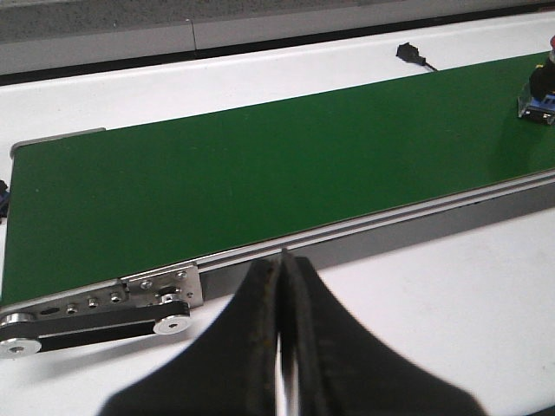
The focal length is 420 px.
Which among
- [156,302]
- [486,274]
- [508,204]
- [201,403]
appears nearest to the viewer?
[201,403]

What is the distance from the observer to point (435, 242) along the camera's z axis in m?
0.398

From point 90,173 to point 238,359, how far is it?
321 mm

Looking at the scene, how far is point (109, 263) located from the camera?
30.2 centimetres

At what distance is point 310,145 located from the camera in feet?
1.239

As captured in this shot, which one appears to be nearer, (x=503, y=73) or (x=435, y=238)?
(x=435, y=238)

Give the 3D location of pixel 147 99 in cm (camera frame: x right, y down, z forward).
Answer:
(-15.6, -10.7, 51.1)

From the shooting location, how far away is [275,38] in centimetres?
58.0

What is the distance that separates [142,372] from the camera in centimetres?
32.4

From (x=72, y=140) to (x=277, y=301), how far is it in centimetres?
32.9

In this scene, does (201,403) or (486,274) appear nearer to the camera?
(201,403)

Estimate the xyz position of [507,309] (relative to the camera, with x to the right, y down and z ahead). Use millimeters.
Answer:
(193, 102, 360)

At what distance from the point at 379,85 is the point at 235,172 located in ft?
0.592

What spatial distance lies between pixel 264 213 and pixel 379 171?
4.20 inches

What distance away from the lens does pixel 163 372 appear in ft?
0.212

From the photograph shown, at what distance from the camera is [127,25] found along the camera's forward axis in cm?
50.7

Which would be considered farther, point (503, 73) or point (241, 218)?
point (503, 73)

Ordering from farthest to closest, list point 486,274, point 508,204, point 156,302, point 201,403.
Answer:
point 508,204, point 486,274, point 156,302, point 201,403

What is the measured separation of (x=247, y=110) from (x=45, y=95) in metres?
0.271

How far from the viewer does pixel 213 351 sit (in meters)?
0.071

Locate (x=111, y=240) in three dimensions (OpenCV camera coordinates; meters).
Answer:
(-0.122, 0.038, 0.313)

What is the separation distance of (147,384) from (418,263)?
35.6 centimetres

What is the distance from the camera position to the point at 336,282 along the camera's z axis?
0.372 m
